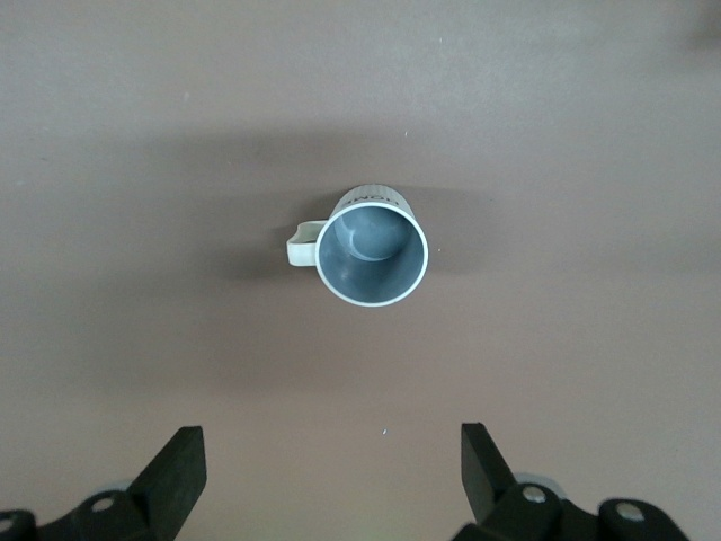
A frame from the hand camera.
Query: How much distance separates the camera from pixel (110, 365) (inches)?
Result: Its depth is about 18.9 in.
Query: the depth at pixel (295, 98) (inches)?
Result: 14.8 in, roughly.
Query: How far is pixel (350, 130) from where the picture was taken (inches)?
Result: 15.1 in, roughly.
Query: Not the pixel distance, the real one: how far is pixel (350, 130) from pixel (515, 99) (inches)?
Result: About 5.6 in.
